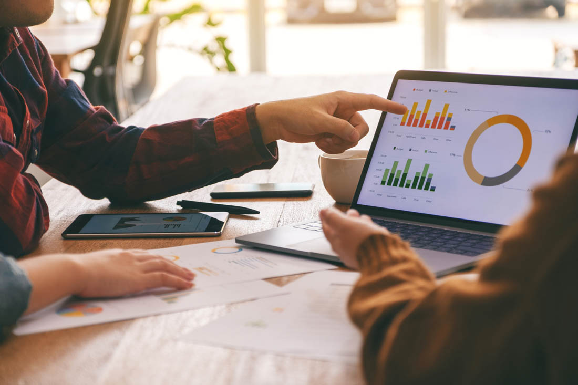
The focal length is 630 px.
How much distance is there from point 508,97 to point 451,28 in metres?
4.28

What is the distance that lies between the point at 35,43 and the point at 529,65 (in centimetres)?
455

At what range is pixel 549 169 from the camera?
0.83 m

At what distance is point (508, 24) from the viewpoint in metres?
4.91

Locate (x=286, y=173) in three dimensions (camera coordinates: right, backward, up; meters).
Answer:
(-0.01, -1.37, 0.04)

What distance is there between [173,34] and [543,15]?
297 centimetres

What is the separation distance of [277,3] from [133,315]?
4687 millimetres

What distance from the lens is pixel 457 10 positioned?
4.89m

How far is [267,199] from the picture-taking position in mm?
1181

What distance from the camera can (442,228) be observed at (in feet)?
2.93

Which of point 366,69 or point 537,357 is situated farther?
point 366,69

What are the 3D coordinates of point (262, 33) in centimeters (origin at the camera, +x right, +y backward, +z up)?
(-21, -497, 126)

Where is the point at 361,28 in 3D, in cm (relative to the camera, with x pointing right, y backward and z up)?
(59, -516, 134)

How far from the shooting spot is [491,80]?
3.00 ft

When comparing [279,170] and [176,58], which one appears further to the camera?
[176,58]

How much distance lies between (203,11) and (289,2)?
695 mm

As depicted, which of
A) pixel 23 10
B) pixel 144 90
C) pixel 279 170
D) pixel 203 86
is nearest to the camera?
pixel 23 10

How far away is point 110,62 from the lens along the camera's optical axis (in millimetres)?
3518

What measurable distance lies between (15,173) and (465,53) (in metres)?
4.56

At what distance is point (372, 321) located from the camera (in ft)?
1.71

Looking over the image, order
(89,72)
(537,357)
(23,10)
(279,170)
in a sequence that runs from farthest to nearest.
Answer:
(89,72)
(279,170)
(23,10)
(537,357)

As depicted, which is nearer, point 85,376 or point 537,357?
point 537,357

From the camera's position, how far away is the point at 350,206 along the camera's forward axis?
1.04 metres
